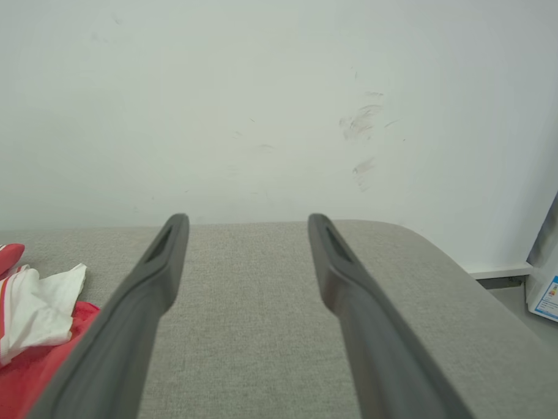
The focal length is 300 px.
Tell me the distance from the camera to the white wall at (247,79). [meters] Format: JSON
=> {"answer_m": 0.526}
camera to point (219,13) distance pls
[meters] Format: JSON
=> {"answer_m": 0.474}
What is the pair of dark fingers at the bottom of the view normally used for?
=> Grasping and picking up objects
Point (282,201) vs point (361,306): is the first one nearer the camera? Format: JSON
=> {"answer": false}
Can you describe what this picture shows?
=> Two dark gripper fingers reach over a grey fabric-like surface in front of a scuffed white wall, with red and white cloth at the left edge.
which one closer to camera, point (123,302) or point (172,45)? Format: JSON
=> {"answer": "point (123,302)"}
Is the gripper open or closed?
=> Open
